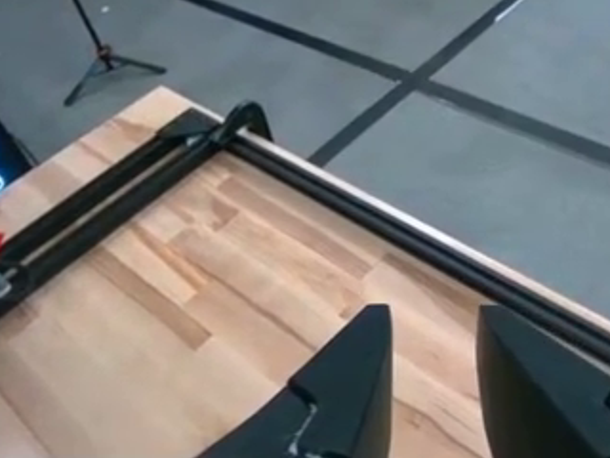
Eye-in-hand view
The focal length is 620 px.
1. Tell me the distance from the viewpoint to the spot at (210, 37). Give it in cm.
I'd estimate 278.9 cm.
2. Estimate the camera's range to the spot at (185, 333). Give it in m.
Somewhere near 0.624 m.
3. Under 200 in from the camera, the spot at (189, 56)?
Yes
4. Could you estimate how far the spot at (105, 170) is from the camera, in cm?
The spot at (105, 170) sits about 78.4 cm away.
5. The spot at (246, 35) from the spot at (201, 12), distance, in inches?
I get 13.7 in.
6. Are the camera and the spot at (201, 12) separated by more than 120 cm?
Yes
